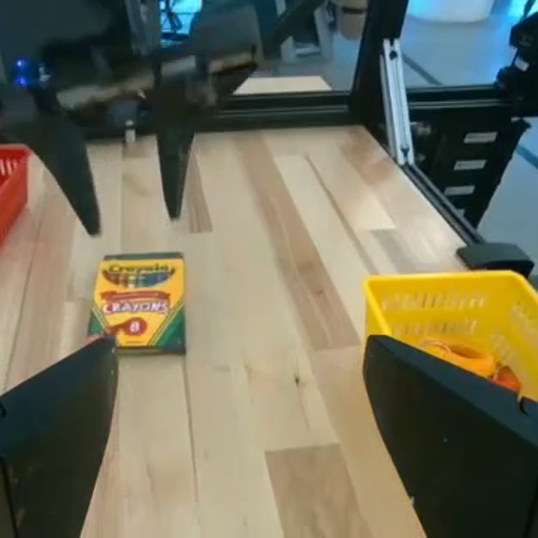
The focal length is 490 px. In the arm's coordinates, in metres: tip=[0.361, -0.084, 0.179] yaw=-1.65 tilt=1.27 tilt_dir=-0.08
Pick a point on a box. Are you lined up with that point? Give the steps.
Box: at (138, 286)
Going straight down, the gripper lands: below the picture
Error right in the picture ≈ -0.064 m
Error up in the picture ≈ 0.230 m
Picture right, in the arm's axes = (cos(yaw), sin(yaw)) = (cos(-1.65), sin(-1.65)) = (-0.079, -0.997)
Picture up, in the arm's axes = (-sin(yaw), cos(yaw)) = (0.997, -0.079)
Move = error right · picture right + error up · picture up = -0.064 · (-0.079, -0.997) + 0.230 · (0.997, -0.079) = (0.234, 0.046) m
New position = tip + move = (0.361, -0.084) + (0.234, 0.046) = (0.595, -0.038) m
Distance to move = √(0.234² + 0.046²) = 0.238 m
Lined up (within 0.02 m)? 0.238 ≥ 0.02, so no
